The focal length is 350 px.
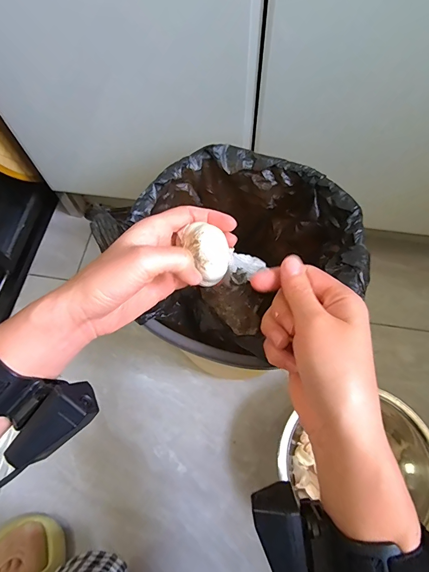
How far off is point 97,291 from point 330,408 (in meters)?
0.162

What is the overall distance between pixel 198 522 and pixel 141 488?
0.090 meters

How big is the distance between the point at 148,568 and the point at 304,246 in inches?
18.32

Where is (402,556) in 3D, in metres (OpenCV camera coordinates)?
(0.099, 0.143, 0.185)

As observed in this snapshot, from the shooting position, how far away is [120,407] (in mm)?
545

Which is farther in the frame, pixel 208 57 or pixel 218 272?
pixel 208 57

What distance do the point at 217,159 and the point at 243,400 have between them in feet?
1.158

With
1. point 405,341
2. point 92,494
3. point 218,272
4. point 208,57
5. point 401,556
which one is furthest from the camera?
point 208,57

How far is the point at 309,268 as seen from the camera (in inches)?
10.28

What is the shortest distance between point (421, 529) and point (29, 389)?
0.859ft

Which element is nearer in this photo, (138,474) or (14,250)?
(138,474)

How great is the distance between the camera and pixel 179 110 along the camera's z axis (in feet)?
2.407

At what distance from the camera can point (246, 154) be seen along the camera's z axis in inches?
15.16

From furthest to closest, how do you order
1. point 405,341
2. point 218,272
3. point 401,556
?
point 405,341, point 218,272, point 401,556

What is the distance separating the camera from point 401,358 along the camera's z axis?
1.837 feet

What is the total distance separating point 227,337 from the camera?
33.5cm

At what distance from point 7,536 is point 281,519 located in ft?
1.442

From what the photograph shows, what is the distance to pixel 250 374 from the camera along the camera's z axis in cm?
54.6

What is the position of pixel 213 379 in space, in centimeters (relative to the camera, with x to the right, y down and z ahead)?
(-0.1, 14.8, 55.6)

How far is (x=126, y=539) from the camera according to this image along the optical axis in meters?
0.477

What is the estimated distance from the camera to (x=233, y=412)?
0.536 meters

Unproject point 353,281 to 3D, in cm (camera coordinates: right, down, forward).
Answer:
(12.7, -0.4, 32.1)

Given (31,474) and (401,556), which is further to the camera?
(31,474)
